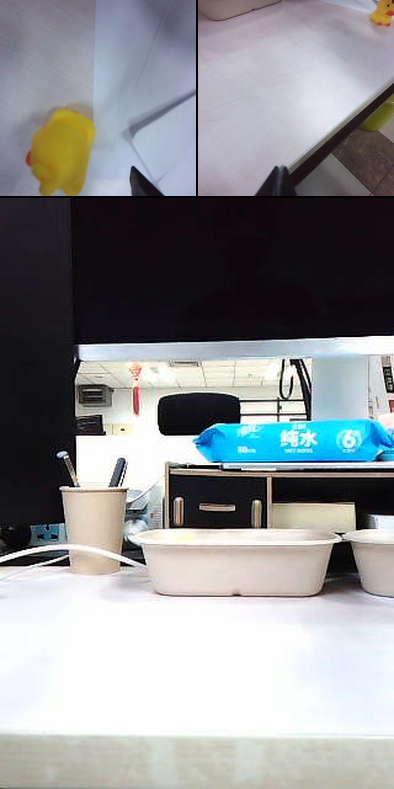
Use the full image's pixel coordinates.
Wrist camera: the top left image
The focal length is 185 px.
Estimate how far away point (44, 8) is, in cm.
12.9
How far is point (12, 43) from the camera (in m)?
0.135
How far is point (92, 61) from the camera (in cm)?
13.4
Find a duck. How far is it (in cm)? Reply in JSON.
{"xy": [61, 156], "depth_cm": 9.8}
